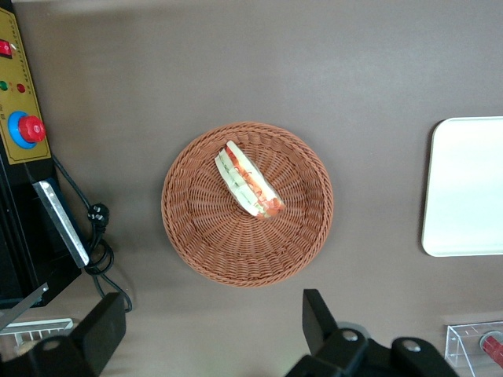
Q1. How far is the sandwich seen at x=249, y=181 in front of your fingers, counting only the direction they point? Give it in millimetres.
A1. 314

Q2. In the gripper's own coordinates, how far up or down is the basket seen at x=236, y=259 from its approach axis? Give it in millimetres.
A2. down 146

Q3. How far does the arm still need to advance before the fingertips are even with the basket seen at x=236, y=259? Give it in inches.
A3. 16.0

